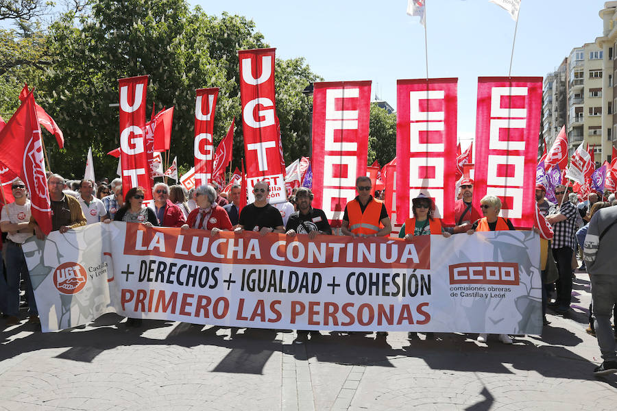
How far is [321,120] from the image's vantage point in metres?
8.90

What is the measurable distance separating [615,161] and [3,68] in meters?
22.3

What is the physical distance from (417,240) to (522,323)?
58.3 inches

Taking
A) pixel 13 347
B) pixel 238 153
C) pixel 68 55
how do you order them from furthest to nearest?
pixel 238 153, pixel 68 55, pixel 13 347

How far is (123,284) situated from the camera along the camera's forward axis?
7.31m

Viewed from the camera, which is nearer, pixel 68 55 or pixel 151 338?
pixel 151 338

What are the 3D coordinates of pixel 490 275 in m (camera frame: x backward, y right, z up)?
(-6.77, 2.10, -0.80)

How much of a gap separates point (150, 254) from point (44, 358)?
1.88 m

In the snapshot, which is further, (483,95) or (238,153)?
(238,153)

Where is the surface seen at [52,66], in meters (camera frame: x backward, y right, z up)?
(-23.94, -10.43, 5.68)

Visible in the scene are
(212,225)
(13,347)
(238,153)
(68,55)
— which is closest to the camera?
(13,347)

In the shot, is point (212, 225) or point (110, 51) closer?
point (212, 225)

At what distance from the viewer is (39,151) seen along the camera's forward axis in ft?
23.3

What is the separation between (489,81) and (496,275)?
2.96 m

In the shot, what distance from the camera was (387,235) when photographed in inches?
291

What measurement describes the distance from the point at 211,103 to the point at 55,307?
22.4 feet

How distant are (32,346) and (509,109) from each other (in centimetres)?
670

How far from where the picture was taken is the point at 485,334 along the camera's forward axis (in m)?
7.01

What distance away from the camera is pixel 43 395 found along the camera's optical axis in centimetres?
479

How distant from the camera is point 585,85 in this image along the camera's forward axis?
71750 mm

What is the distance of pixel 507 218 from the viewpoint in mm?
7996

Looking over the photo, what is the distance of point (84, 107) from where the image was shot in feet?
77.3

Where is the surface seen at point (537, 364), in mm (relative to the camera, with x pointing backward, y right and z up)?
(-5941, 2311, -1611)
